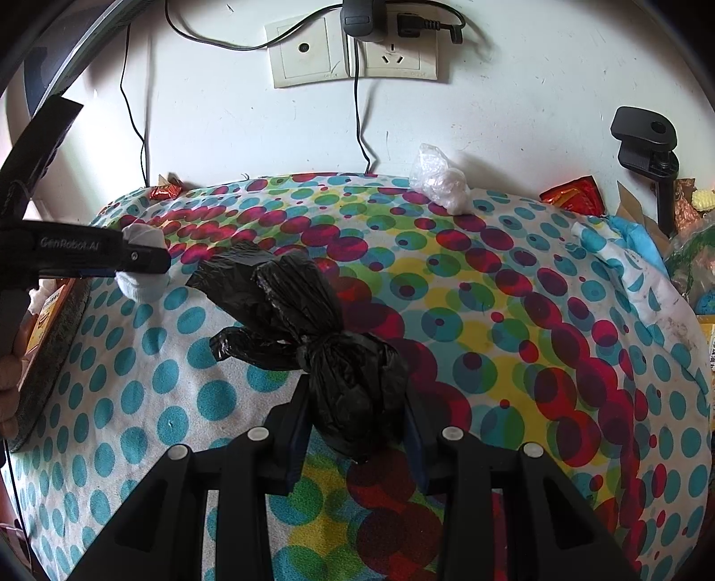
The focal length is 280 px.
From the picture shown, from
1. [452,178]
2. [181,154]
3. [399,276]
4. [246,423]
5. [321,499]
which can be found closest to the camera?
[321,499]

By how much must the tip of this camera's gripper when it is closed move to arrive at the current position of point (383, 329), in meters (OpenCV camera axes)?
(0.016, -0.025, 0.025)

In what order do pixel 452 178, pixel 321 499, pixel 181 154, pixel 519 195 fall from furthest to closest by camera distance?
pixel 181 154 → pixel 519 195 → pixel 452 178 → pixel 321 499

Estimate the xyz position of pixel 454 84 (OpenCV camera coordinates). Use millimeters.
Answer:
(99, -218, 186)

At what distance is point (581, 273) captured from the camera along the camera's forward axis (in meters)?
0.168

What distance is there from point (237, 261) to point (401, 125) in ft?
0.735

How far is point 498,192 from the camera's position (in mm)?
253

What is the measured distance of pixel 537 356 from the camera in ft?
0.427

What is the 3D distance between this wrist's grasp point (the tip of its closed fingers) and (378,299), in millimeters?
60

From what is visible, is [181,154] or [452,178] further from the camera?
[181,154]

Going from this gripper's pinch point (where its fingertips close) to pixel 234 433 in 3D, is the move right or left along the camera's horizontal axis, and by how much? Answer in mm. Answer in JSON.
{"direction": "left", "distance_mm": 60}

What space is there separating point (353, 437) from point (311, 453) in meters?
0.034

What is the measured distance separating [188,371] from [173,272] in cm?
11.3

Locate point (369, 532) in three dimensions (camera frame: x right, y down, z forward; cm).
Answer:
(0.7, 9.3, 8.6)

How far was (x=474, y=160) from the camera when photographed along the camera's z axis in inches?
9.59

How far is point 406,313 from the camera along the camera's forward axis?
0.523 feet

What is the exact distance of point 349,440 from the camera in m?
0.092

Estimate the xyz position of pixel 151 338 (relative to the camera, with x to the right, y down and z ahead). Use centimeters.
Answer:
(-14.7, 2.2, 16.1)

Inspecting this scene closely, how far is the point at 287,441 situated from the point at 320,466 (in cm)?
4.4

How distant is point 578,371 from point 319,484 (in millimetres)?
154

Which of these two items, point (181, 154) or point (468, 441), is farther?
point (181, 154)

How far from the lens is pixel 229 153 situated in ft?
0.968

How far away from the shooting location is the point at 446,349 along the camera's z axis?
14.1 cm

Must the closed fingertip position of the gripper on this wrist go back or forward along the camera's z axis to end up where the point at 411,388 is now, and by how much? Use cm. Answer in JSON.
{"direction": "back", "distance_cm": 2.7}

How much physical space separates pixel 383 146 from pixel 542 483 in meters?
0.307

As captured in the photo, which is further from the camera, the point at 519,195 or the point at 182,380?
the point at 519,195

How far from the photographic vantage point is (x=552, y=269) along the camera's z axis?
174 mm
